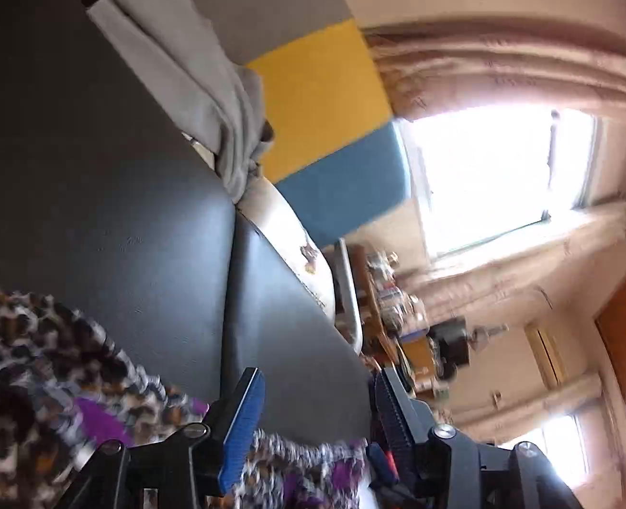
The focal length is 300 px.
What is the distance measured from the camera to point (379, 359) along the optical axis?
161.3cm

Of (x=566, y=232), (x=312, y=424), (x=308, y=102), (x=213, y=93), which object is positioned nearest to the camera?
(x=312, y=424)

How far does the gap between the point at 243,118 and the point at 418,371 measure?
2298mm

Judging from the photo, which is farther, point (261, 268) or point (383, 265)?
point (383, 265)

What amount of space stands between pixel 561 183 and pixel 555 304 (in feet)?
5.986

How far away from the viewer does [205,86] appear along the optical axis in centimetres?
47.5

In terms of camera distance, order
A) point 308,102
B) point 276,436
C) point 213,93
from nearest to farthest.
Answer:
point 276,436 → point 213,93 → point 308,102

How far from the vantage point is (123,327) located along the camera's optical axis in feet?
0.496

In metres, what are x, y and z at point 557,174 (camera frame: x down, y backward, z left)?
(-0.598, -1.383, -1.577)

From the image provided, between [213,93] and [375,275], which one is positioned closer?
[213,93]

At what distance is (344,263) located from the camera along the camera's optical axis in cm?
113.2

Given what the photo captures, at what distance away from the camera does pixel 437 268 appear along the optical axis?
1812 mm

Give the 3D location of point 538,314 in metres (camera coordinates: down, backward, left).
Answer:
(0.597, -2.626, -2.610)

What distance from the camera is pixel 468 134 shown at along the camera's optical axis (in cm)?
125.3

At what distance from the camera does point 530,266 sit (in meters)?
1.589

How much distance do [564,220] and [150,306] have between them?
2.335 m

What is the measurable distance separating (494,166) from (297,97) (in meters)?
1.241

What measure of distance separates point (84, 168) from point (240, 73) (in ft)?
2.001

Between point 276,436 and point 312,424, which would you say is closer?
point 276,436

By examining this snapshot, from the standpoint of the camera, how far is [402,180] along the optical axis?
1073 mm

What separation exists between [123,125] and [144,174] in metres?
0.054

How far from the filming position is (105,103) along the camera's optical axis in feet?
0.602

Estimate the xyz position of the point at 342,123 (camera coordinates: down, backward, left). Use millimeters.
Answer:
(-406, -844, -87)
